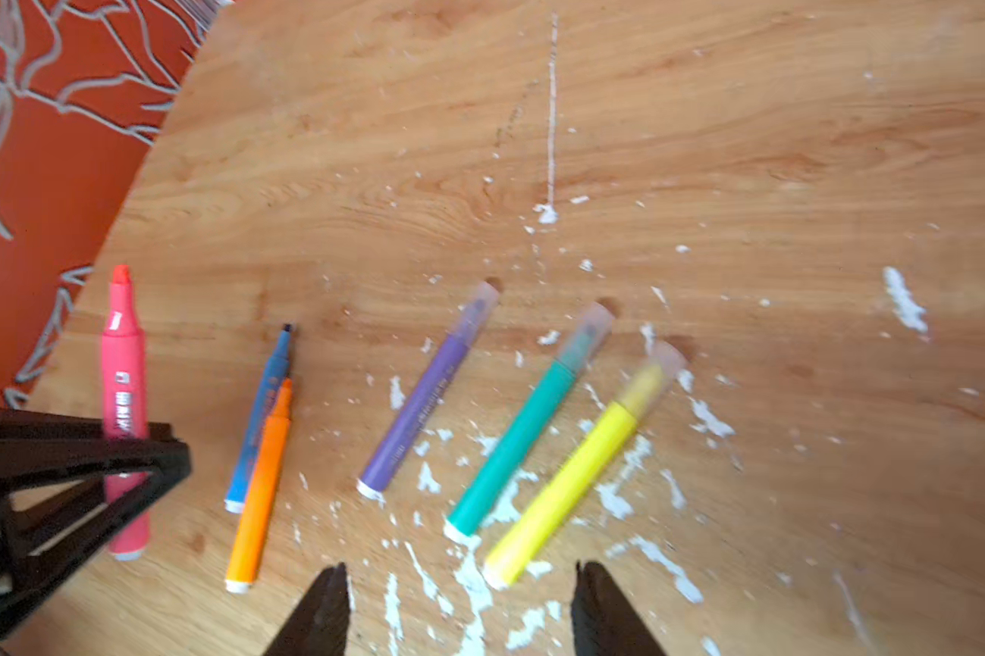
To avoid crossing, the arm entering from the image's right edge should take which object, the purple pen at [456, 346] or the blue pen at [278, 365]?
the purple pen
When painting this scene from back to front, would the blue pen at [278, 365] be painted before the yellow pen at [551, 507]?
yes
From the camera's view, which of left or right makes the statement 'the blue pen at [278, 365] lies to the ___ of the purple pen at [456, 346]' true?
left
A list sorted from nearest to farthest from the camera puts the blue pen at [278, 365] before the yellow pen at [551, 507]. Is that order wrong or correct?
wrong
